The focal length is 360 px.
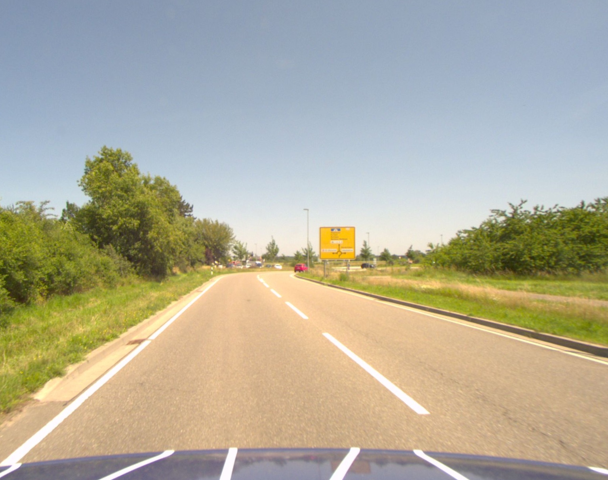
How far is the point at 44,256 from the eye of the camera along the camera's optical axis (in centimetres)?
1163

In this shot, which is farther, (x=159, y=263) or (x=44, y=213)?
(x=159, y=263)

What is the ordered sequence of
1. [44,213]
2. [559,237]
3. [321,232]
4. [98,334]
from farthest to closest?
[559,237] > [321,232] > [44,213] > [98,334]

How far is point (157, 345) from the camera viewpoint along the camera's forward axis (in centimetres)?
680

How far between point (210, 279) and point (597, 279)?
30904mm

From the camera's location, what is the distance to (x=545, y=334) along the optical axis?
8687mm

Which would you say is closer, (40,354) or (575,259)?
(40,354)

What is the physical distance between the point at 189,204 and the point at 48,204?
42522mm

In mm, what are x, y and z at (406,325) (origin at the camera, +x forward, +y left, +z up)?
(10272, -2607, -2337)

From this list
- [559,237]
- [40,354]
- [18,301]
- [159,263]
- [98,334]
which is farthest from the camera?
[559,237]

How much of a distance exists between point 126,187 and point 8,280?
62.9 feet

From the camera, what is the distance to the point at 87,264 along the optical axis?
1539cm

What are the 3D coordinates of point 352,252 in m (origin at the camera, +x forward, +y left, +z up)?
(34.48, -3.95, -1.29)

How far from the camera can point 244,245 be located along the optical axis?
68.7 meters

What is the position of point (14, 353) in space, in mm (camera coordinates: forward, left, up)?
(5360, 5125, -1984)

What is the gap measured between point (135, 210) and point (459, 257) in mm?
30773

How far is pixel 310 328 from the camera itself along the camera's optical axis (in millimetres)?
8990

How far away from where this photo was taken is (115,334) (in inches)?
276

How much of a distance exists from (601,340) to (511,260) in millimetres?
30722

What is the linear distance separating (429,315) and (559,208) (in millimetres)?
33154

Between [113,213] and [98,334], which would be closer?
[98,334]

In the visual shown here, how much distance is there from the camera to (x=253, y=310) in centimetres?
1223

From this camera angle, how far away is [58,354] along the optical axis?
221 inches
